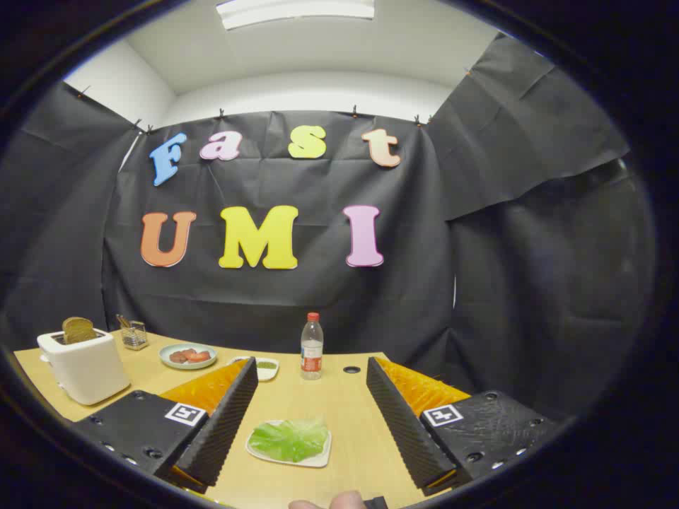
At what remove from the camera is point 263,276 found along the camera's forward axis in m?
0.947

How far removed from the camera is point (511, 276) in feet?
2.013

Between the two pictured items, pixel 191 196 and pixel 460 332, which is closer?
pixel 460 332

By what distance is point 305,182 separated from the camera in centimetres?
103.4

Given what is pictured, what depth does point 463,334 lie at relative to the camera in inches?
32.01

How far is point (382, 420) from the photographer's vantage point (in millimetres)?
351

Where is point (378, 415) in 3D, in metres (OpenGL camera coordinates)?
(0.095, -0.404, -0.372)

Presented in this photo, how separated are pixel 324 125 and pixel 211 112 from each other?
0.747 metres

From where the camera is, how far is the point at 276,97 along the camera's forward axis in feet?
3.415

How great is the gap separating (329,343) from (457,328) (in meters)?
0.577

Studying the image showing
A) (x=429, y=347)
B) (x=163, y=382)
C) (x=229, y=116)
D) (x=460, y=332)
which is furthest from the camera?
(x=229, y=116)

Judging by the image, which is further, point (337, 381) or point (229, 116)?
point (229, 116)

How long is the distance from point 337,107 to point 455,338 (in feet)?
5.029

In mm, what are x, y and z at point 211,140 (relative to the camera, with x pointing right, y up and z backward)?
(-707, 753, -976)

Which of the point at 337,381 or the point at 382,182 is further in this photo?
the point at 382,182

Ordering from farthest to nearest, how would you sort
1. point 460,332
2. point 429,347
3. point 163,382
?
point 429,347
point 460,332
point 163,382

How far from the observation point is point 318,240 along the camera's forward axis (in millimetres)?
1001

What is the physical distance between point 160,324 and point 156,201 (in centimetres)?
74.8

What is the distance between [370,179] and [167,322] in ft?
4.218

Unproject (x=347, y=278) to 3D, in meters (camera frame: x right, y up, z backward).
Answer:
(0.036, -0.120, -0.980)

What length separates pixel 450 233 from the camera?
98.4 cm

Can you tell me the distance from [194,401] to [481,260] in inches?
37.67

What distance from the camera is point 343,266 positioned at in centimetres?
98.7
